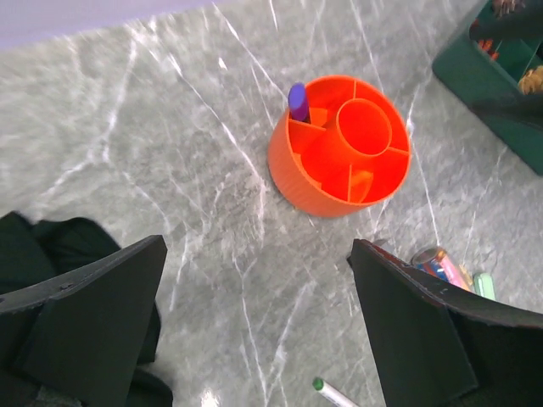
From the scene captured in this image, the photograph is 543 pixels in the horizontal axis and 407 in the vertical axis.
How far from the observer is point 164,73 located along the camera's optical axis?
16.11 inches

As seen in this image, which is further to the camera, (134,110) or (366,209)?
(366,209)

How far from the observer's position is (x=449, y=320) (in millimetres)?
69

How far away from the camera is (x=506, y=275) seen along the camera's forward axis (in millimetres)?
495

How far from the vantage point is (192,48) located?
42.9cm

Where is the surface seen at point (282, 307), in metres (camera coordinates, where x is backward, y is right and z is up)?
(-0.384, 0.014, -0.118)

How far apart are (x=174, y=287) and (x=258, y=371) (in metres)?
0.130

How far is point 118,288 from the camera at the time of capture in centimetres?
10.5

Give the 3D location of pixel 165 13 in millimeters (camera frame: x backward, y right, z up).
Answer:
(-429, -137, 250)

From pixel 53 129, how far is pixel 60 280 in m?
0.334

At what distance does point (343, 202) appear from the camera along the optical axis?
1.080ft

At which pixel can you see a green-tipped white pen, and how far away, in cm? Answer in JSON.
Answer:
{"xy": [331, 392], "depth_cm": 36.8}

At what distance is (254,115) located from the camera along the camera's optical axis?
43.3 centimetres

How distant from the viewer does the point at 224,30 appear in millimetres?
450

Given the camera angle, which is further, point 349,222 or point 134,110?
point 349,222

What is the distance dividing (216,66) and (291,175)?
19.8 cm

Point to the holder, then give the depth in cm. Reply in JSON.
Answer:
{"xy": [297, 178], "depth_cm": 33.7}

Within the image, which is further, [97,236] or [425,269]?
[425,269]

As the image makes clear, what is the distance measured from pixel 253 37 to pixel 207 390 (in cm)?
44.4
